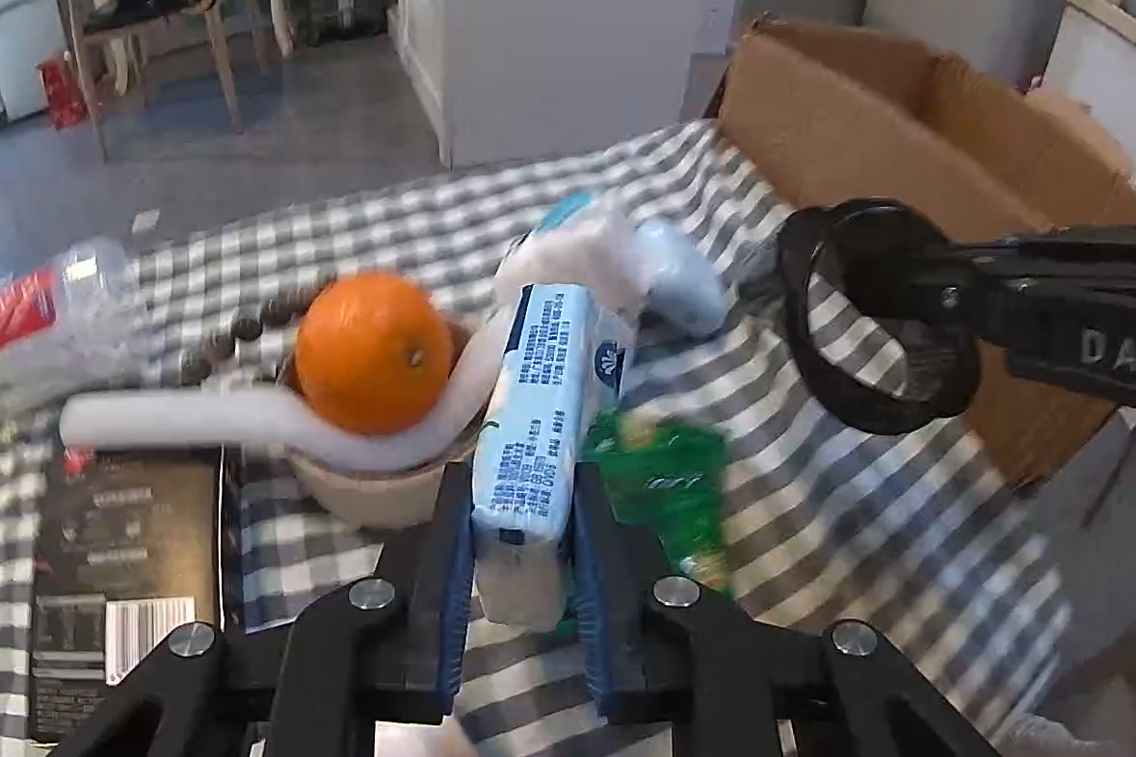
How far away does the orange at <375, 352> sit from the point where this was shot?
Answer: 18.1 centimetres
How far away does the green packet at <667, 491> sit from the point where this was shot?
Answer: 17.7 centimetres
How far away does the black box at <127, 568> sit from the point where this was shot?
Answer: 14.3 centimetres
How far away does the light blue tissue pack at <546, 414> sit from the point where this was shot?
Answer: 12.1 centimetres
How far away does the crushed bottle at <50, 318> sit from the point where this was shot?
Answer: 18.2 centimetres
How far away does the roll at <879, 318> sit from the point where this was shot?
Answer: 14.0 centimetres
